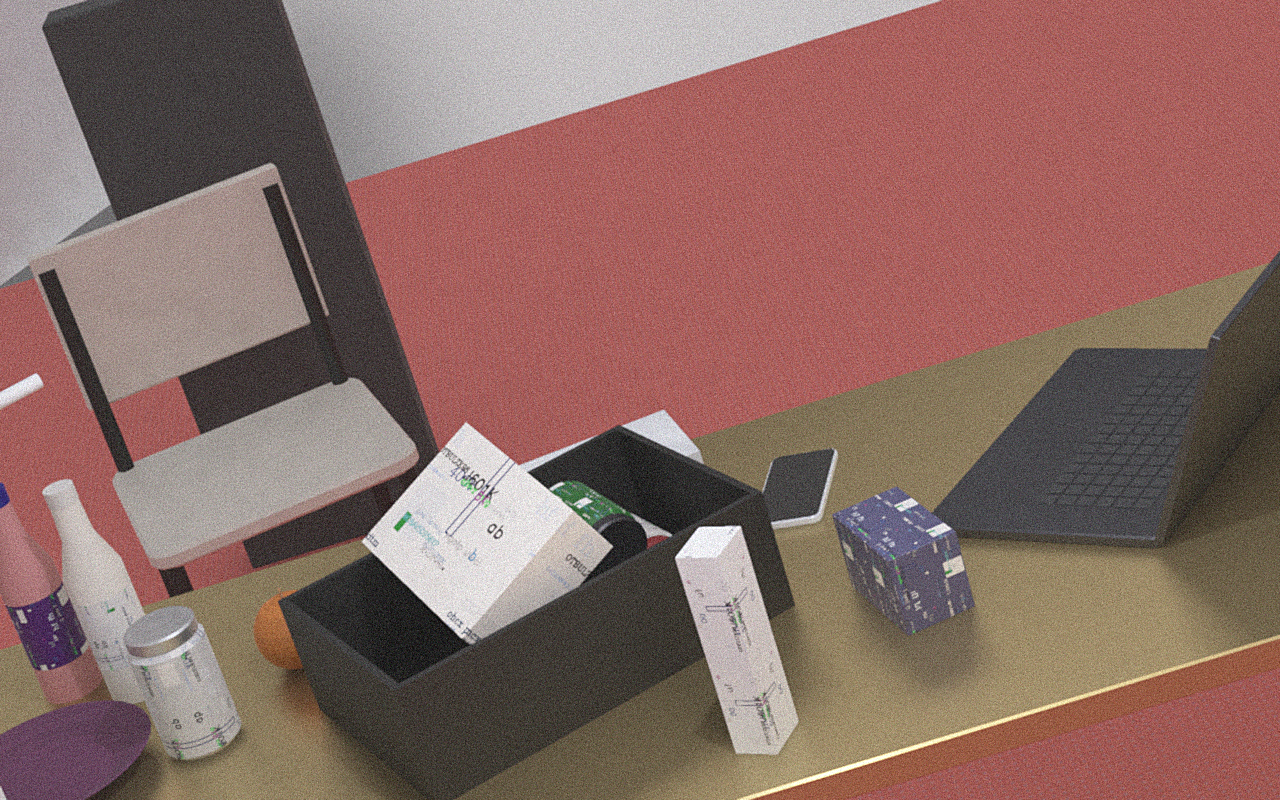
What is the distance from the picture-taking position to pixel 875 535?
7.199 feet

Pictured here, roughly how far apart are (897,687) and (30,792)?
2.749ft

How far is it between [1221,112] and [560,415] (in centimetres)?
164.5

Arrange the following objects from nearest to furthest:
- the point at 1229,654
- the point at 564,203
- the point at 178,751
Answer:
the point at 1229,654 → the point at 178,751 → the point at 564,203

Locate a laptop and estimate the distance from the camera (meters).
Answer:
(1125, 437), 2.368 meters

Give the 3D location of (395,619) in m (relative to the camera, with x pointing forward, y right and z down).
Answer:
(2.367, -0.231, 0.207)

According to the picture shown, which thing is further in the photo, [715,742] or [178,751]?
[178,751]

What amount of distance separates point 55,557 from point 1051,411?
3059mm

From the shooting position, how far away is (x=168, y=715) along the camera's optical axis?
2.310 m

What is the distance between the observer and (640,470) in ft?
7.991

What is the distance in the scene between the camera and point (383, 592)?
2354 mm

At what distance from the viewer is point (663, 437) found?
254.2cm

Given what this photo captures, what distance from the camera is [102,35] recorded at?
4.330 metres

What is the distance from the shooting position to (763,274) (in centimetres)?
537.4

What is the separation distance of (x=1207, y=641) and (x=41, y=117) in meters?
5.540

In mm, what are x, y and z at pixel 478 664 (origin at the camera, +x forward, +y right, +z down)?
(2127, -137, 224)

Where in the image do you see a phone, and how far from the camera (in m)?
(799, 487), 2.475 m

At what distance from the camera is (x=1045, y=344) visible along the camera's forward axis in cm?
263.3

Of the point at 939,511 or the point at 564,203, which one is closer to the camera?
the point at 939,511
